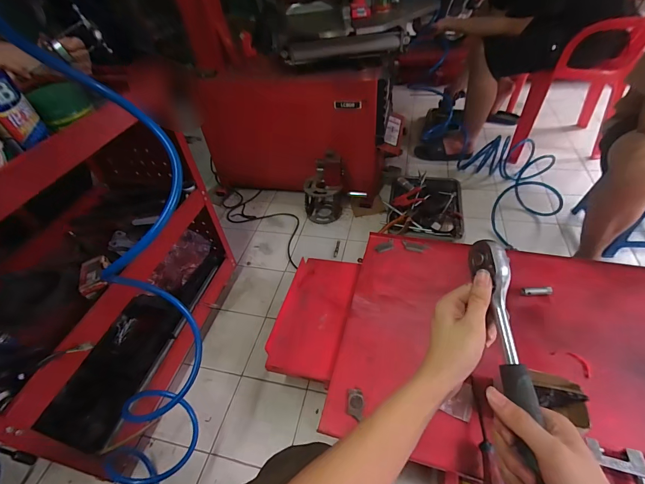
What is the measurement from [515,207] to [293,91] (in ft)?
3.709

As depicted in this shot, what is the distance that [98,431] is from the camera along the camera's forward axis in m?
0.786

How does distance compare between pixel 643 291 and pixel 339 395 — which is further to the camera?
pixel 643 291

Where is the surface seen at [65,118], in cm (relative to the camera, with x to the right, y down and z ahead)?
(-45.3, -21.7, 57.0)

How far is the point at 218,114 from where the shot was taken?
151.0 centimetres

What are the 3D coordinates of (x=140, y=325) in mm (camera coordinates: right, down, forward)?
(-528, 242, 940)

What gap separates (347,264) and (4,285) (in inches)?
31.60

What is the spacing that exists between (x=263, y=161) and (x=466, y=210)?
1067mm

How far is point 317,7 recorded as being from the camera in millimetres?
1096

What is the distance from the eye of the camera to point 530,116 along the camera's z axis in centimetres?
135.6

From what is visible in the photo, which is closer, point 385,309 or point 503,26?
point 385,309

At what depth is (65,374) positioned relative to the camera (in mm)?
568

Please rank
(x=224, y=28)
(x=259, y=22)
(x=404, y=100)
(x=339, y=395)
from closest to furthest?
(x=339, y=395) < (x=259, y=22) < (x=224, y=28) < (x=404, y=100)

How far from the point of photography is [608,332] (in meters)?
0.752

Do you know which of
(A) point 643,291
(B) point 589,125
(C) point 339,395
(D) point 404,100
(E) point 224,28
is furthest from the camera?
(D) point 404,100

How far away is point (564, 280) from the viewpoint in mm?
842

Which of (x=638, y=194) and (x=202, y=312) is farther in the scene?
(x=202, y=312)

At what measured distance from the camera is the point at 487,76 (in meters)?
1.271

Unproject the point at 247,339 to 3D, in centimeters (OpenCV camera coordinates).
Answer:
(-23.6, 30.5, 101.5)

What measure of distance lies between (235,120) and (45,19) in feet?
4.093

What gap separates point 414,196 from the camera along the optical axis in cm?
131.0

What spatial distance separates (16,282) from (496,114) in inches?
80.70

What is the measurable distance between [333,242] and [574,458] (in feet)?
3.436
